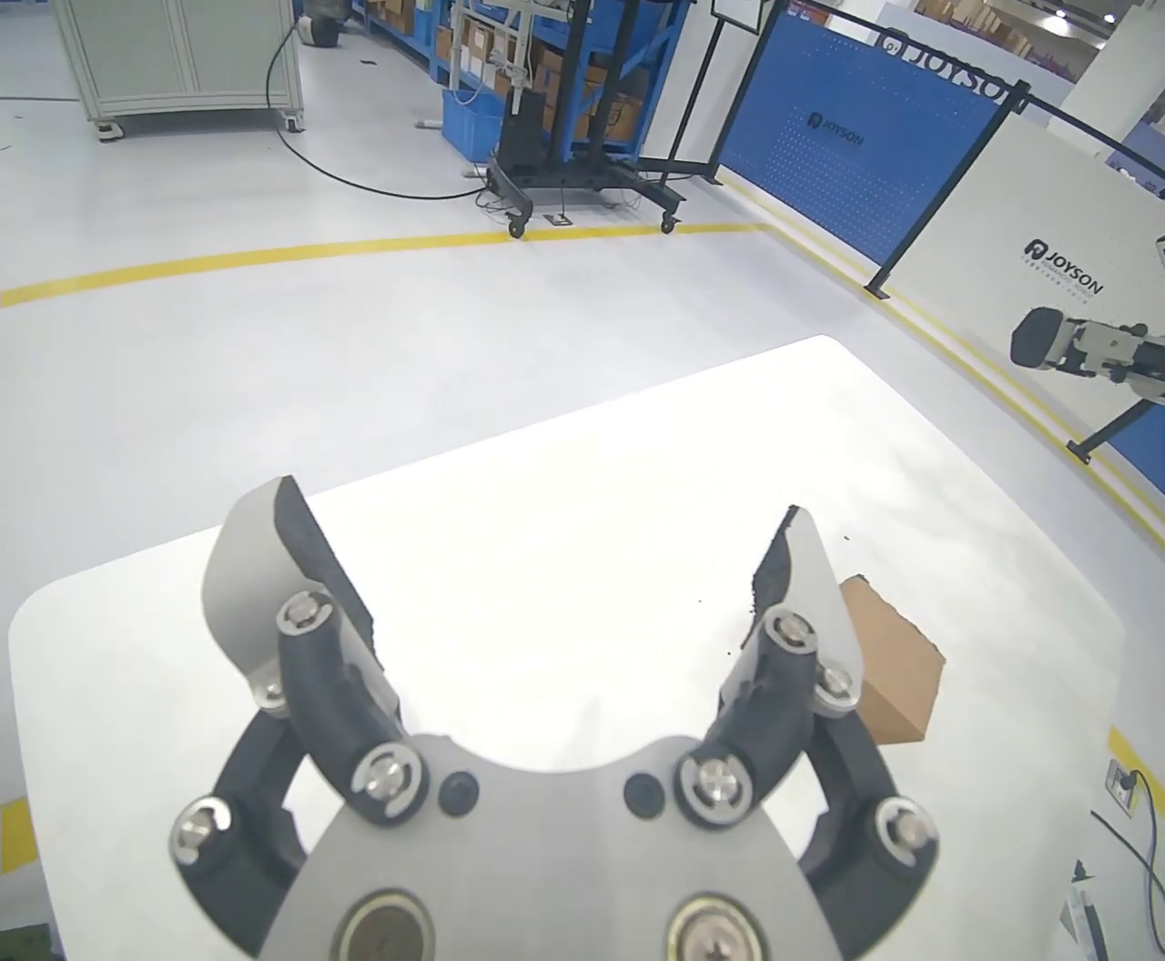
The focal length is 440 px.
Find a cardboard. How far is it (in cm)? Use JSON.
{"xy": [904, 665], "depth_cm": 29.9}
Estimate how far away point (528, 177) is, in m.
2.021
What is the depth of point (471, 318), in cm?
151.5
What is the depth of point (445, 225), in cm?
188.5
